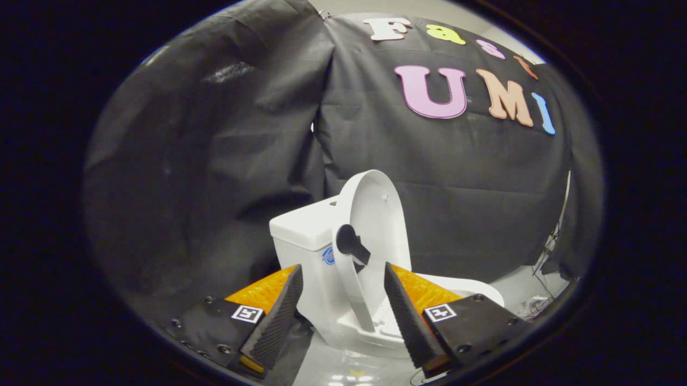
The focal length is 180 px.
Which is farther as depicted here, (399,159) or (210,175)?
(399,159)

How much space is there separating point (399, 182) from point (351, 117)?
0.367 m

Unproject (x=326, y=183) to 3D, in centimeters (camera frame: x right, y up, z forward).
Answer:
(-7.0, 4.7, 73.7)

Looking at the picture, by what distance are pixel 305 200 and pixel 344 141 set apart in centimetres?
33.4

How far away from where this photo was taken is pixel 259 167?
1.323 feet

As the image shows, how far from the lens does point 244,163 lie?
37.4 centimetres

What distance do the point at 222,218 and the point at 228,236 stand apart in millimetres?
48

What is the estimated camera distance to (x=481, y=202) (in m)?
0.595

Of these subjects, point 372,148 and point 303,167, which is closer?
point 303,167

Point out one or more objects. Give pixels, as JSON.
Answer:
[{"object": "raised toilet lid", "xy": [371, 236]}]

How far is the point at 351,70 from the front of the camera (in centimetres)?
62.9

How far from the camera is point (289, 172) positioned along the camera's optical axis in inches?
19.13

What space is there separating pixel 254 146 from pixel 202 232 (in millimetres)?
267

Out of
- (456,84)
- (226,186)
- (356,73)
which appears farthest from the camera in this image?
(356,73)

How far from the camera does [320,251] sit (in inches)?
10.55

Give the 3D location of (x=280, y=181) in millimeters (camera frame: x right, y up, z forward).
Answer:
(-167, 38, 456)

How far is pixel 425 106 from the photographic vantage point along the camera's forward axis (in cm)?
58.7

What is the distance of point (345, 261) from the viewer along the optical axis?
0.665ft
